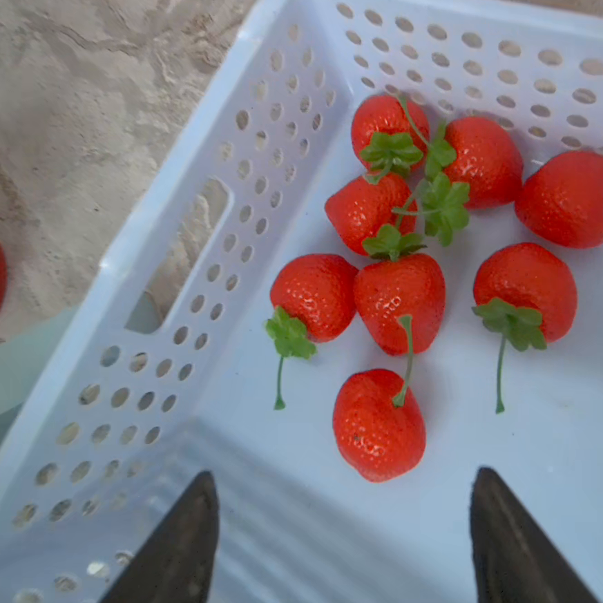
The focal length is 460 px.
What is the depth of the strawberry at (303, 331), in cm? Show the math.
Actual size ≈ 3.4 cm
Edges: (266, 330), (340, 333)
Size in pixels = sqrt((340 - 266)^2 + (333 - 330)^2) = 74 px
Distance = focal length * actual size / size in pixels = 460 * 3.4 / 74 = 21.1 cm
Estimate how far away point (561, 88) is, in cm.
18.2
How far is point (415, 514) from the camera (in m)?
0.196
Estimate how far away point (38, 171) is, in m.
0.342
